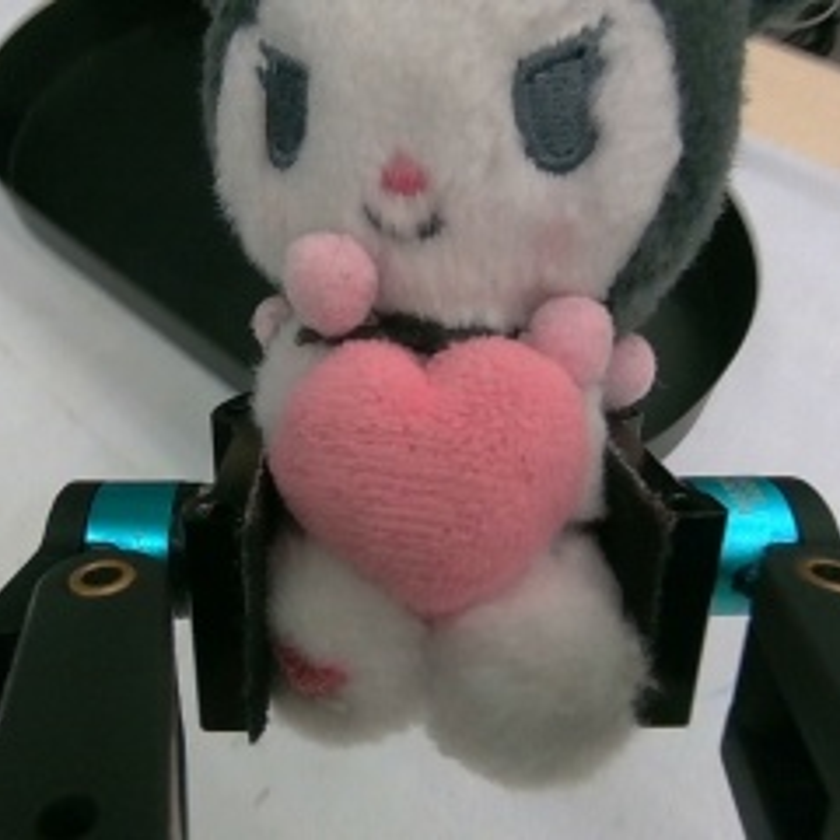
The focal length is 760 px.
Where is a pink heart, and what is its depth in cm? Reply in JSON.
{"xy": [428, 456], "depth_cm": 6.9}
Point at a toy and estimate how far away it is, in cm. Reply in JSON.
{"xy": [470, 148], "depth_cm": 6.7}
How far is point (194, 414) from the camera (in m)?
0.243
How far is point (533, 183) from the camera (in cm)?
6.8
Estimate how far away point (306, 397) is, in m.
0.073
